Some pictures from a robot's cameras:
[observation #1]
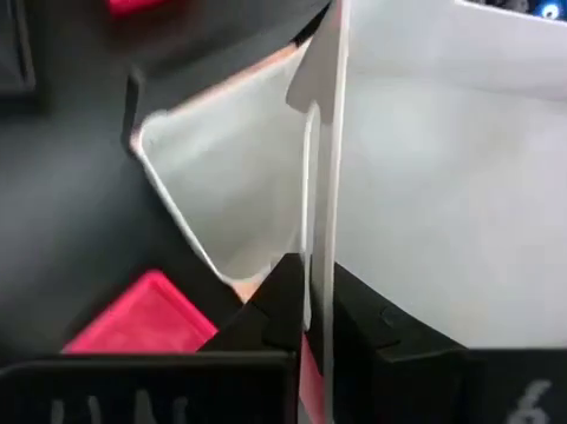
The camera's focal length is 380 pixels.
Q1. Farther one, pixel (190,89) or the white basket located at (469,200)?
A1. Pixel (190,89)

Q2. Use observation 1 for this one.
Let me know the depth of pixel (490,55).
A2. 15.6 cm

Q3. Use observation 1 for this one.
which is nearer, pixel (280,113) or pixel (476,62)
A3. Pixel (476,62)

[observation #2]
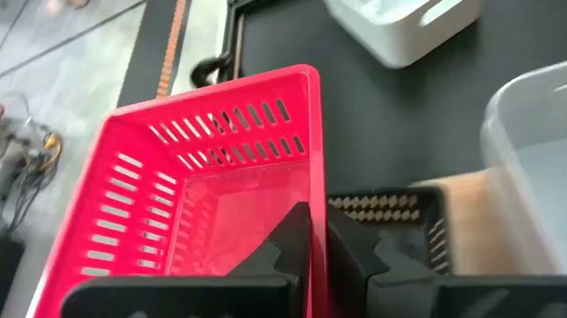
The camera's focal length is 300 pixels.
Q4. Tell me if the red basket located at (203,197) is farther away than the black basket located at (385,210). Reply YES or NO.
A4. NO

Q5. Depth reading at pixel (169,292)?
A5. 3.5 cm

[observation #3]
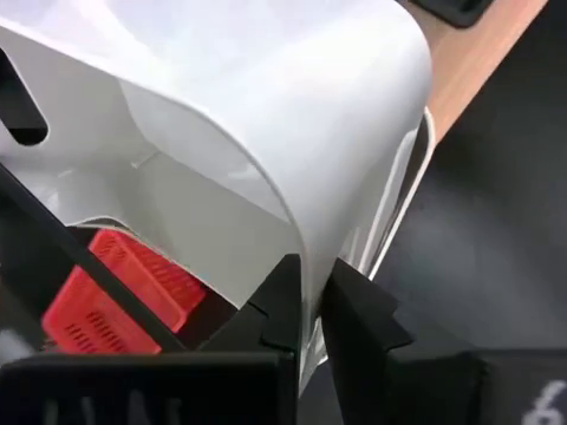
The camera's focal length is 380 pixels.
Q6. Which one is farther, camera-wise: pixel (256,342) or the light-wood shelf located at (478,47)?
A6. The light-wood shelf located at (478,47)

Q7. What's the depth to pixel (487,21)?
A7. 21.9 cm

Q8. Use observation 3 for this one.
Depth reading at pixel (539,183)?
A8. 26.5 cm

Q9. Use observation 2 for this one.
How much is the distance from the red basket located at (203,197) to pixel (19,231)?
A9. 276.6 cm

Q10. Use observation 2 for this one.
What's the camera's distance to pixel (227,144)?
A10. 16.7 cm

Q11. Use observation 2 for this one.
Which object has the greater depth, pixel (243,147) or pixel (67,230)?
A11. Pixel (243,147)

